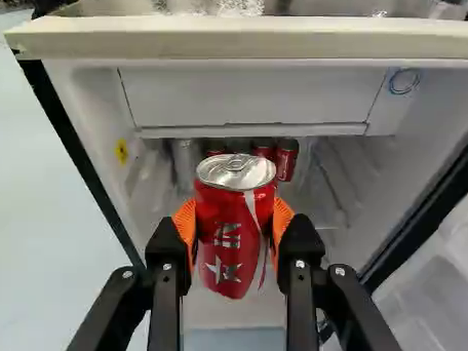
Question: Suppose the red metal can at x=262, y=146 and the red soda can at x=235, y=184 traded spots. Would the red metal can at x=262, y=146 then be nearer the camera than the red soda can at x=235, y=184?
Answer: yes

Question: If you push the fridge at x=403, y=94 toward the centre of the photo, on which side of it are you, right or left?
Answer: right

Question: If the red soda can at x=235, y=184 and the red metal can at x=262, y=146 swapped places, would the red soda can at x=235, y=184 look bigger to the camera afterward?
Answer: no

